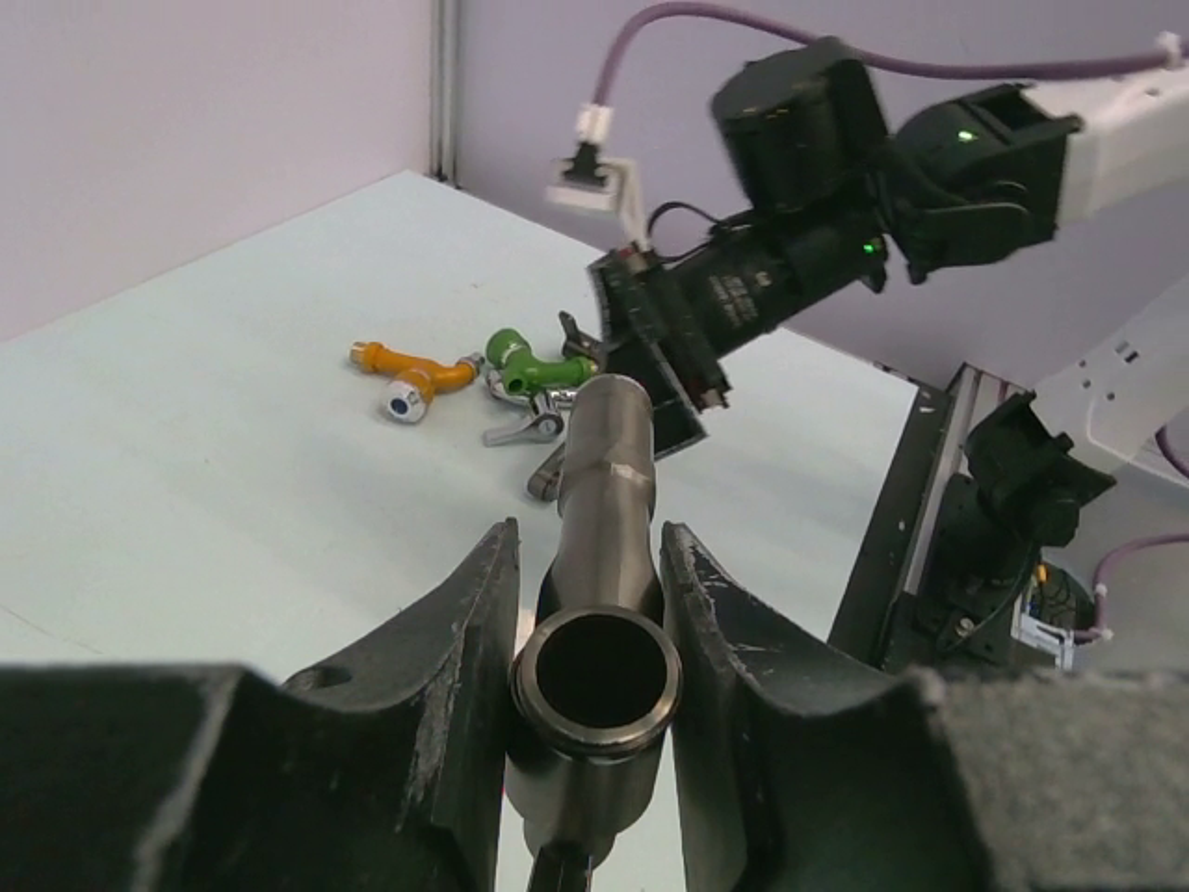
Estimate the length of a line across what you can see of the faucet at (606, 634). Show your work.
Actual size: about 2.0 cm
Edges: (533, 630), (668, 638)
Apparent size = sqrt((668 - 533)^2 + (638 - 630)^2) = 135 px
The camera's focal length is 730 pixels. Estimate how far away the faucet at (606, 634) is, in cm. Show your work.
Distance = focal length * actual size / apparent size = 730 * 2.0 / 135 = 10.8 cm
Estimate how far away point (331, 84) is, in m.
0.787
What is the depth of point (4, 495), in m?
0.494
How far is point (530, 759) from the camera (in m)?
0.103
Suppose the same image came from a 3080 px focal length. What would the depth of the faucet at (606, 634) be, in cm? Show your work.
Distance = focal length * actual size / apparent size = 3080 * 2.0 / 135 = 45.6 cm
